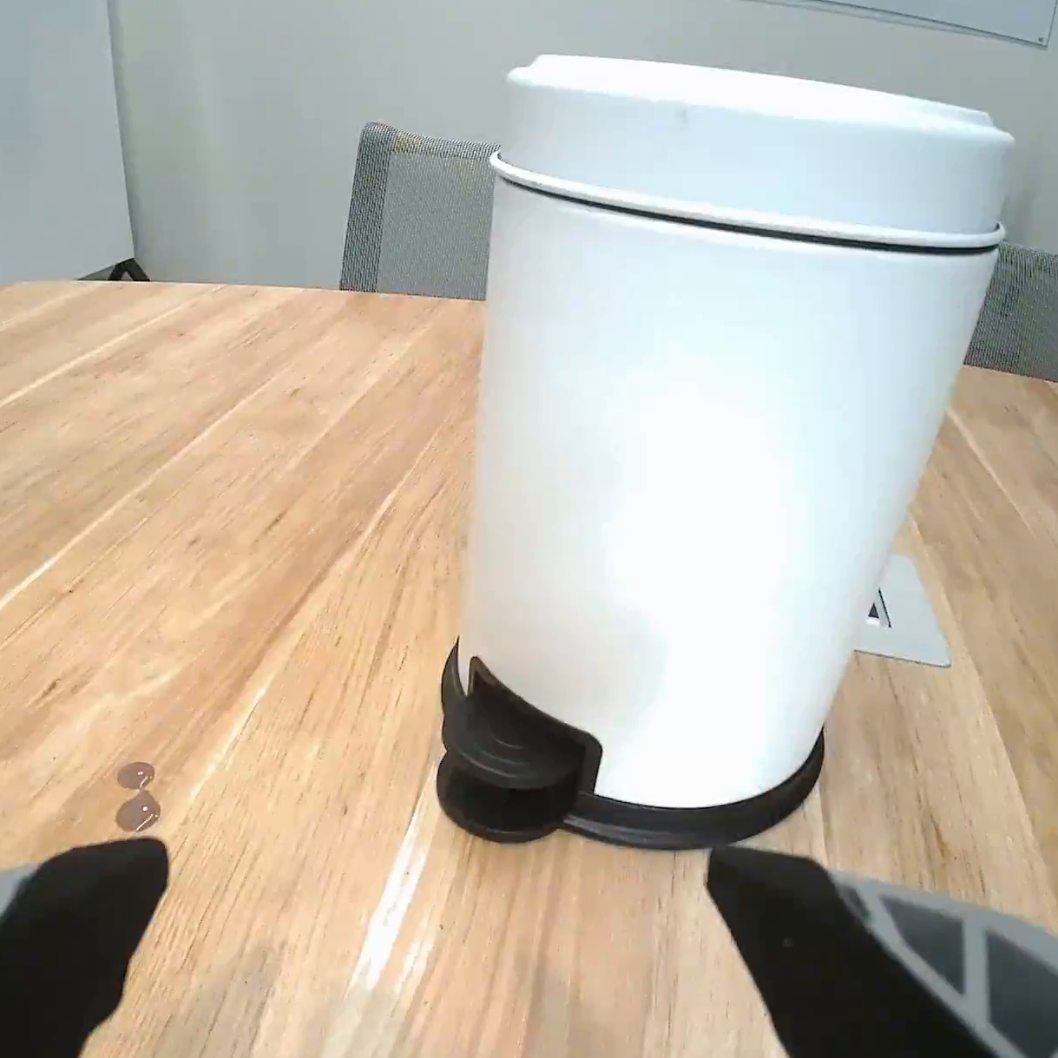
Depth estimate for the lid at pixel (773, 153), please. Answer in a sentence.
I'd say 19.3cm.
How far away does the white bin at pixel (743, 266) sit from the point where this was shot? Answer in a sentence.
The depth is 21.3cm.
the white bin at pixel (743, 266) how wide
Answer in a sentence.
My estimate is 14.6cm.
Does the lid at pixel (773, 153) measure less than 8.8cm from side to side?
yes
how far is it the lid at pixel (773, 153) to the white bin at pixel (743, 266)
Tell me briefly.
About 2.9cm, straight-line.
